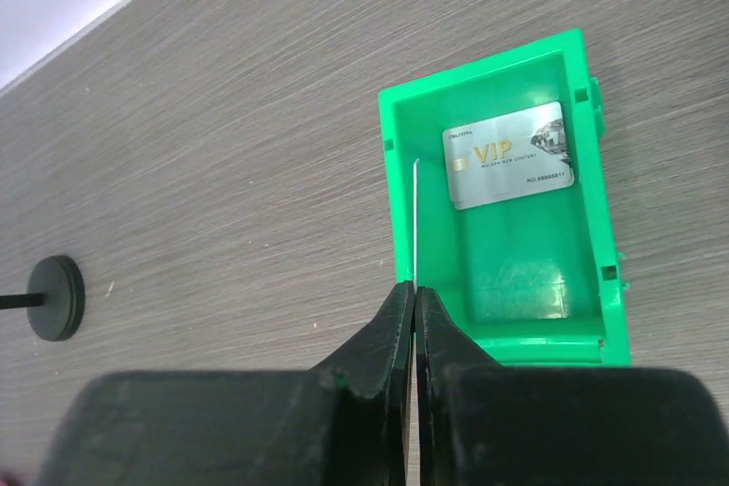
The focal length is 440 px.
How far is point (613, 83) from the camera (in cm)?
28.4
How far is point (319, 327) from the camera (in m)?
0.382
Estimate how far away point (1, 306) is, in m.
0.508
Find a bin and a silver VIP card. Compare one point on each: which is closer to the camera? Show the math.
Bin: at (596, 233), depth ≈ 21.3 cm
Silver VIP card: at (508, 156), depth ≈ 30.3 cm
Comparison: 21.3 < 30.3
Answer: bin
